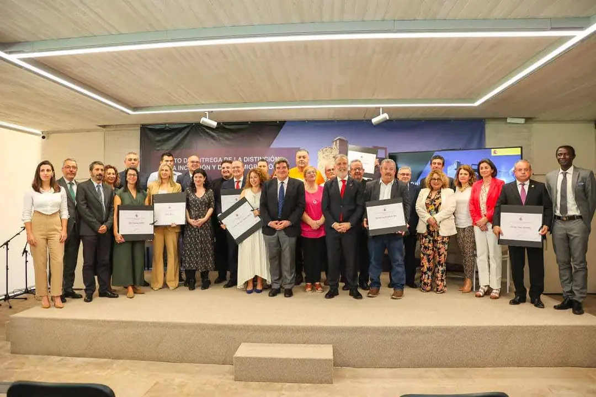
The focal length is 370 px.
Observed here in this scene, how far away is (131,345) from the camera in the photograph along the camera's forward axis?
344 cm

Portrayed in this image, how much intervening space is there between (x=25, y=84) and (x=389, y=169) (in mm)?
4589

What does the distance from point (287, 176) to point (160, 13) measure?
195 centimetres

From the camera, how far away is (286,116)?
21.5 ft

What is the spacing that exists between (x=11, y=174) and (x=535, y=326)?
8.73 metres

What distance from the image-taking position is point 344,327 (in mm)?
3230

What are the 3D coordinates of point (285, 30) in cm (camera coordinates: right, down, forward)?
(-11, -151, 334)

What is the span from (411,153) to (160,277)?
4482 mm

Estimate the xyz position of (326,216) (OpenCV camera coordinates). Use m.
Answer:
(0.31, 0.20, 4.07)

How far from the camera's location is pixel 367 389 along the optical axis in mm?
2893

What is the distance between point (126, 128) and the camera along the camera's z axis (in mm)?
7230

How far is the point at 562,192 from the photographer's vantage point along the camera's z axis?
3.77m

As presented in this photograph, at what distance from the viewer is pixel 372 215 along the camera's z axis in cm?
401

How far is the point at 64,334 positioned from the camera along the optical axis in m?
3.51

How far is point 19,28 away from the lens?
3.38 meters

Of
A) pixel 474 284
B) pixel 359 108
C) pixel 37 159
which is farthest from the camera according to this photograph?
pixel 37 159

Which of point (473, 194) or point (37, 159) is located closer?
point (473, 194)

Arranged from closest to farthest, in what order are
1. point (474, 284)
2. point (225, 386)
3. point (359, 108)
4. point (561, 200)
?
point (225, 386), point (561, 200), point (474, 284), point (359, 108)

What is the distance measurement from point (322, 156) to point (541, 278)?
13.1ft

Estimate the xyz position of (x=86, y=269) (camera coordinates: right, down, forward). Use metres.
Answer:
(-2.34, 0.78, 4.14)

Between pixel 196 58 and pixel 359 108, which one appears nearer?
pixel 196 58

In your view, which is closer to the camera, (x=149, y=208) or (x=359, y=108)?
(x=149, y=208)

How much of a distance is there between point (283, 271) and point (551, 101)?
15.5 ft
